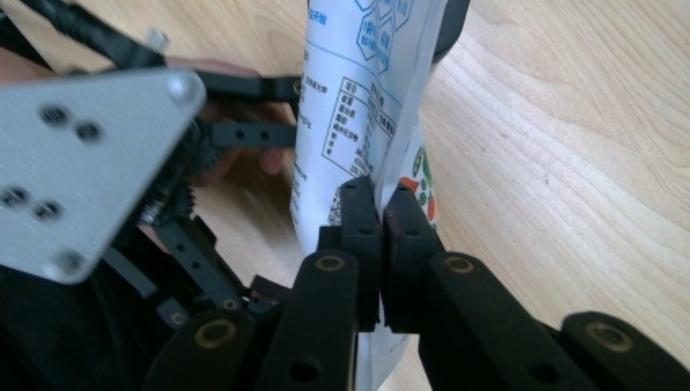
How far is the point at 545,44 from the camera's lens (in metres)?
0.236

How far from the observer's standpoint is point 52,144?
0.306 ft

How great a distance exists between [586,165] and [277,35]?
0.229m

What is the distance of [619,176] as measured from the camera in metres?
0.235

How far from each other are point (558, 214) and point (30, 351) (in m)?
0.353

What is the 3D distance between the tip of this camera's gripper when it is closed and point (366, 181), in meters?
0.011

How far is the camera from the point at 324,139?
0.122 meters

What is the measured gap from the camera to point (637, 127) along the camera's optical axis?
0.766 ft

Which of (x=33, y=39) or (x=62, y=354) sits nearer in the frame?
(x=62, y=354)

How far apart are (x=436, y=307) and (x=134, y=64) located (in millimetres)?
131

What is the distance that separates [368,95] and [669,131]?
0.785 feet

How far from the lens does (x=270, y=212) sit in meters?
0.251

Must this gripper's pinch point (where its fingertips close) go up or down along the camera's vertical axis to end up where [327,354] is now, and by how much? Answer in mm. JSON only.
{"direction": "down", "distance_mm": 16}

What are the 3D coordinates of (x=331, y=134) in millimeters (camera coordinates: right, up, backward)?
(-4, 21, -121)

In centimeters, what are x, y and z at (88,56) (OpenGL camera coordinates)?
(-18.9, 10.3, -25.9)

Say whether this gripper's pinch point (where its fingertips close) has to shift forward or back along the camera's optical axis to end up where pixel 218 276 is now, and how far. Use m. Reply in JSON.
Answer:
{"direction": "forward", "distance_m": 0.036}

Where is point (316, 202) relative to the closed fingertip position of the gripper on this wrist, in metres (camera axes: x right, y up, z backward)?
(-0.019, 0.004, -0.020)

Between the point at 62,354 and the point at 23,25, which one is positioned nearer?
the point at 62,354

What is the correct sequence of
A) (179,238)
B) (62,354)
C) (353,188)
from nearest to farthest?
(353,188)
(179,238)
(62,354)

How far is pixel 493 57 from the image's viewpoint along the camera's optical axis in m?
0.238

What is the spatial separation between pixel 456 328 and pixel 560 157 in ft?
0.732

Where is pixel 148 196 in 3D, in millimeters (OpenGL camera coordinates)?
(-75, 0, -135)

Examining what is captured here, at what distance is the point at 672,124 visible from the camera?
232mm

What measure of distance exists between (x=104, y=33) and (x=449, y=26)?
138mm

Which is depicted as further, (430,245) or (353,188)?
(353,188)

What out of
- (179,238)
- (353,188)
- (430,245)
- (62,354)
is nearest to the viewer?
(430,245)

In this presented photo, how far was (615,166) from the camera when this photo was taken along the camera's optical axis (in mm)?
235
